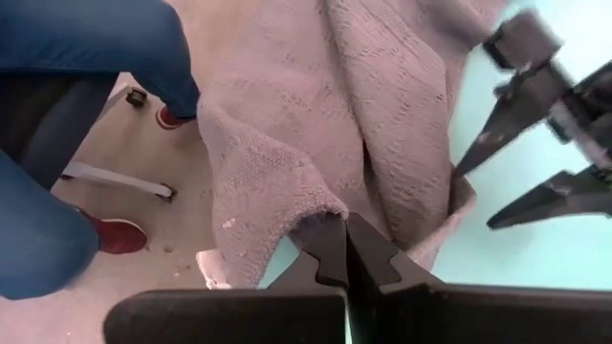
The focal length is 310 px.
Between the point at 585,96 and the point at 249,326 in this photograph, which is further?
the point at 585,96

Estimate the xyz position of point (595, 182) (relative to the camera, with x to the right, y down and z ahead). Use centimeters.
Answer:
(20.1, 0.6, 21.2)

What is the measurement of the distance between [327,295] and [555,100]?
251 millimetres

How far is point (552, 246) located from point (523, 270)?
43 millimetres

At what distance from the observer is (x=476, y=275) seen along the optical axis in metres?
0.283

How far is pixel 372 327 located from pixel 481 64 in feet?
1.283

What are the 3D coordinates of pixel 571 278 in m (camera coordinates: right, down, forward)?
(0.253, 0.101, 0.291)

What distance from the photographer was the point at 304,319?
0.112 ft

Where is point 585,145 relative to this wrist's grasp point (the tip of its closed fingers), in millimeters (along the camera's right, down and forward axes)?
(187, -38, 107)

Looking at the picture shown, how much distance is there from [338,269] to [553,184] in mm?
244

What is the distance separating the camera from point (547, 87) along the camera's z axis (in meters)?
0.206

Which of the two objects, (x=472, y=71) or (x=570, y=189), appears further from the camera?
(x=472, y=71)

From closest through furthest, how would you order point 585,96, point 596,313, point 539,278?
point 596,313
point 585,96
point 539,278

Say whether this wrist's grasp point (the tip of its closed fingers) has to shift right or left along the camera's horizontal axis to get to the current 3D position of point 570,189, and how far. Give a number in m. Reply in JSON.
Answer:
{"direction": "right", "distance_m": 0.180}

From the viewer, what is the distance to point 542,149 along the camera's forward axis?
341 millimetres

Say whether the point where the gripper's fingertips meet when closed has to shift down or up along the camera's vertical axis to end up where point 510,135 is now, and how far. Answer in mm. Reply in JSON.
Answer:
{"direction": "up", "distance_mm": 46}

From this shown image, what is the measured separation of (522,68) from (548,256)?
0.635ft

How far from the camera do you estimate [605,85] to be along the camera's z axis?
0.195 m

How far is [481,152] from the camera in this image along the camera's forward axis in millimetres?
232

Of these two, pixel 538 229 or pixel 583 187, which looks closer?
pixel 583 187

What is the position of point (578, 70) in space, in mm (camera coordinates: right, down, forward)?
(348, -131, 390)

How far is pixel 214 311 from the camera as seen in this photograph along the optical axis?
0.111 ft

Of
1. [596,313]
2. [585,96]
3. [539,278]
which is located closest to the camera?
[596,313]

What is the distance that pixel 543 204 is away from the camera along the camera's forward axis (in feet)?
0.738

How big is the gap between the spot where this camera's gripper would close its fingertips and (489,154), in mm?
178

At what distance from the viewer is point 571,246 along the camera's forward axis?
298 millimetres

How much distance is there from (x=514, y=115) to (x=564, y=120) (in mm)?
34
